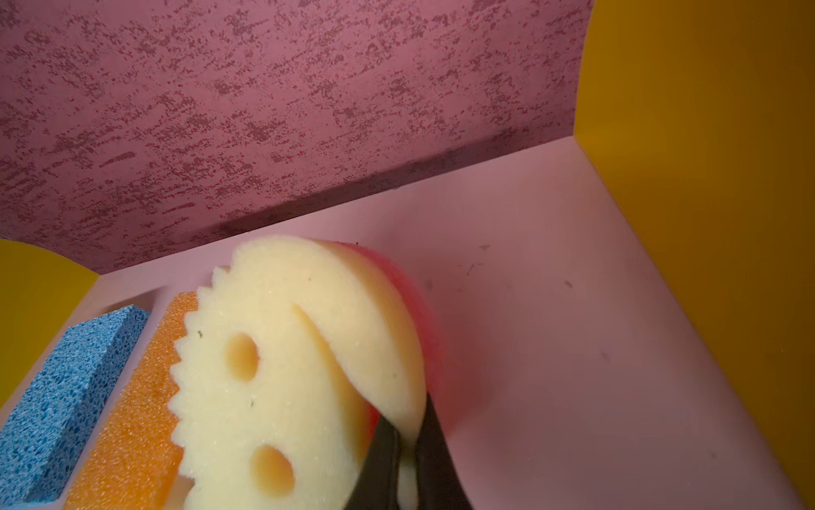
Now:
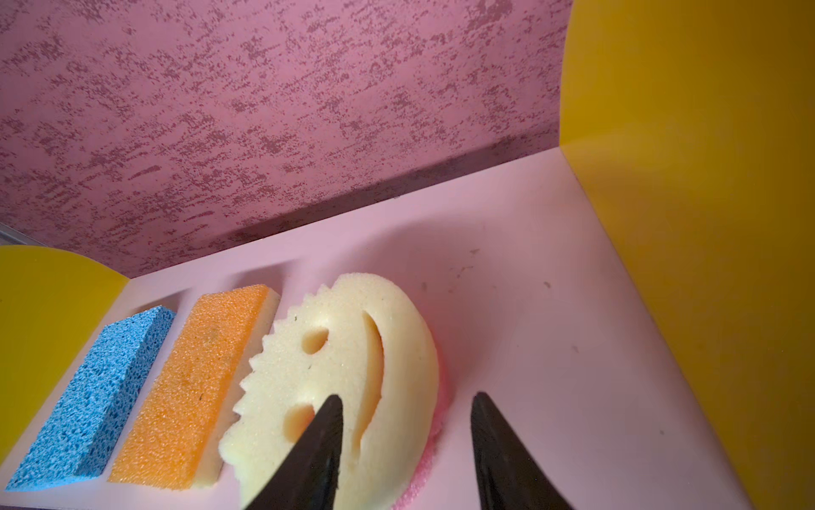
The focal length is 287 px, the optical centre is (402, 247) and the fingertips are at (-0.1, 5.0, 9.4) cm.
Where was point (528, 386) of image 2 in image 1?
[546, 401]
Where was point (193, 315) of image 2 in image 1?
[168, 316]
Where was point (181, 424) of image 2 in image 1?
[150, 443]
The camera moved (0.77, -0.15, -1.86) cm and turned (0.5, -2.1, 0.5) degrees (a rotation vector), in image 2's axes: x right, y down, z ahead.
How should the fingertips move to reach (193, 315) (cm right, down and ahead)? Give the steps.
In image 1: (168, 316)
Lens distortion: small
With the camera's turn undone = (168, 316) rotated by (-0.5, 2.1, -0.5) degrees = (185, 319)
Disparity in x = 185 - 193 = -8 px, too small to triangulate
Depth by eye ≈ 22.5 cm
Right of the camera ≈ -16.4 cm
Down from the camera ≈ 5.0 cm
From the fingertips = (right, down, depth) - fingertips = (-16.4, 5.0, 22.5) - (-0.1, 5.0, 9.4) = (-16.3, 0.0, 13.1) cm
Is that point where the fingertips would close? no
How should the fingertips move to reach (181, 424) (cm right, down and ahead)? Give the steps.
In image 1: (150, 443)
Lens distortion: small
With the camera's turn undone = (150, 443) rotated by (-0.5, 2.1, -0.5) degrees = (168, 443)
Disparity in y = 443 - 424 = 19 px
Pixels from centre = 443 - 247 = 196 px
Depth = (focal length * move down - pixels from centre * move ahead) / disparity = (287 * (-0.15) - 196 * (-1.86)) / 19 = (-43.05 - (-364.56)) / 19 = 321.51 / 19 = 16.9 cm
Right of the camera ≈ -13.1 cm
Down from the camera ≈ 9.8 cm
From the fingertips = (right, down, depth) - fingertips = (-13.1, 9.8, 16.9) - (-0.1, 5.0, 9.4) = (-13.0, 4.8, 7.5) cm
Is that point where the fingertips would close? no
